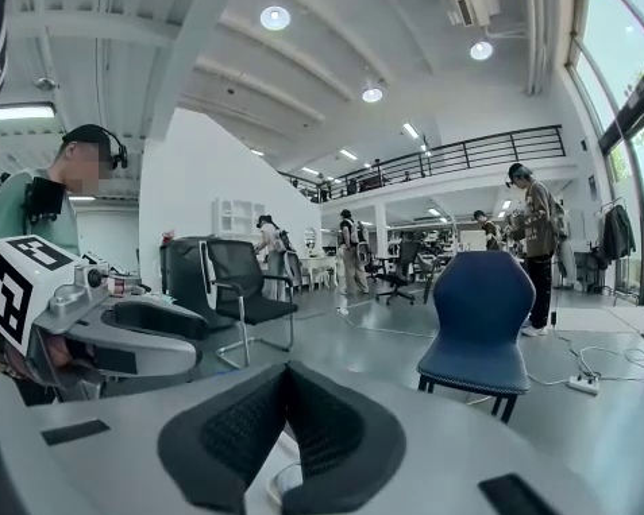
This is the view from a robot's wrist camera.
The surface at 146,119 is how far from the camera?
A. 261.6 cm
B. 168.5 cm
B
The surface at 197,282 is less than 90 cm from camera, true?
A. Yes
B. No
B
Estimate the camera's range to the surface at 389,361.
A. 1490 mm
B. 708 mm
A
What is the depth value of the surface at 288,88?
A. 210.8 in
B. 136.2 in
A
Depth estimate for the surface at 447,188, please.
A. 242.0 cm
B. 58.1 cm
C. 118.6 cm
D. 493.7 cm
D
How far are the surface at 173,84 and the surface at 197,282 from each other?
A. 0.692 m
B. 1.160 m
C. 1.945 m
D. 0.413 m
C
